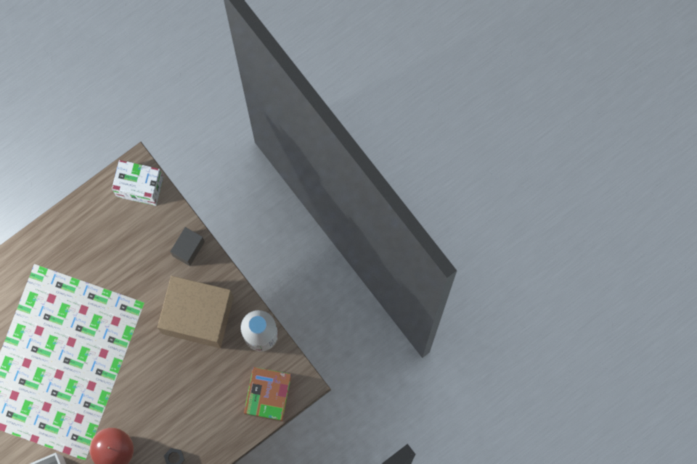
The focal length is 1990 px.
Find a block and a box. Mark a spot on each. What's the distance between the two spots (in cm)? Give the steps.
Block: at (187, 246), depth ≈ 350.0 cm
Box: at (267, 394), depth ≈ 347.7 cm
Offset across the image ≈ 29.4 cm
Depth offset = 350.0 − 347.7 = 2.3 cm
Total distance = √(offset across the image² + depth offset²) = √(29.4² + 2.3²) = 29.5 cm
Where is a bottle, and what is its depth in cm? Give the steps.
Location: (259, 330)
Opposite edges: (243, 336), (275, 325)
Apparent span = √((275 − 243)² + (336 − 325)²) = 34 px
Actual span ≈ 5.9 cm
Depth = focal length × actual span ÷ apparent span = 1990 × 5.9 ÷ 34 = 345.3 cm
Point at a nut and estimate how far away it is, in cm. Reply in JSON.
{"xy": [171, 452], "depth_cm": 347.2}
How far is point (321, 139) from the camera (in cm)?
329.7
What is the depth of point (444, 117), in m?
4.270
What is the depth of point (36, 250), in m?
3.553
